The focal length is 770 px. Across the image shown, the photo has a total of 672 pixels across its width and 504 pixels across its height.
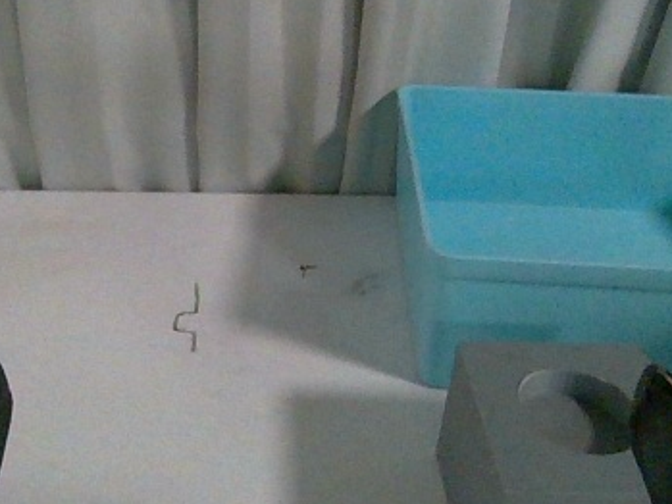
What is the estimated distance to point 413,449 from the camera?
438mm

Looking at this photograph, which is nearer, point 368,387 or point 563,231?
point 368,387

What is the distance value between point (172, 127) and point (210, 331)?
193 mm

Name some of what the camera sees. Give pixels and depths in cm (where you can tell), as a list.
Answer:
- round-recess cube (561,501)
- blue box (620,233): 63.5 cm

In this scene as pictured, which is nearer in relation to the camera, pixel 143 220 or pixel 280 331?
pixel 280 331

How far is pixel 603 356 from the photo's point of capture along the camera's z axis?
38.9 centimetres

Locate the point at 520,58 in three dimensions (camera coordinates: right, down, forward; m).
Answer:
(0.142, -0.151, 0.612)

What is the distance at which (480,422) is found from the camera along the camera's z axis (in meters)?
0.349

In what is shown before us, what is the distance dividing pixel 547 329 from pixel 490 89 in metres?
0.230

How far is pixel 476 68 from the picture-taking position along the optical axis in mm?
599

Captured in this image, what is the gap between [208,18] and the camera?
0.547 metres

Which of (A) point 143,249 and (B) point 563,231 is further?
(B) point 563,231

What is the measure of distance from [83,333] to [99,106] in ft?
0.633

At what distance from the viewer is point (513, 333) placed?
44.6cm

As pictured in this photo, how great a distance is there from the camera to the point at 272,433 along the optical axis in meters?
0.438

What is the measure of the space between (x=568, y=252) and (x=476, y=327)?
0.198 metres

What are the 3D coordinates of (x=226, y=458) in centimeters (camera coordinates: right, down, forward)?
(-6.0, 11.3, 42.1)

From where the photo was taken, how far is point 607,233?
2.078 feet
